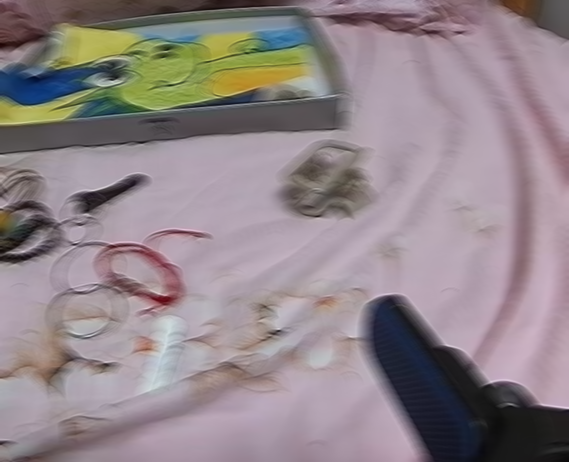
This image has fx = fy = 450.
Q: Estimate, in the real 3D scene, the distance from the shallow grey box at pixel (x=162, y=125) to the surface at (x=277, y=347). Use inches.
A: 9.0
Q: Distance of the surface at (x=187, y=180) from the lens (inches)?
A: 13.5
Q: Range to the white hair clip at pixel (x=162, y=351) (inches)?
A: 9.4
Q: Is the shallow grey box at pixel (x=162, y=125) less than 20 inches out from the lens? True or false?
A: true
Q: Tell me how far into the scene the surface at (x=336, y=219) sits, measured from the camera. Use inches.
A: 12.3
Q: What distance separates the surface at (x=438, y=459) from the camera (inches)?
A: 3.2
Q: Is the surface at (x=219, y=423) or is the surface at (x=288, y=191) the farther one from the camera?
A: surface at (x=288, y=191)
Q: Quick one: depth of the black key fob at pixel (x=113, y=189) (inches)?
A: 13.1
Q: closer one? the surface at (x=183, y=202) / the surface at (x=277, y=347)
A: surface at (x=277, y=347)
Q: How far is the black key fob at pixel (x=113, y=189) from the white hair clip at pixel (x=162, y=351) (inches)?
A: 6.0
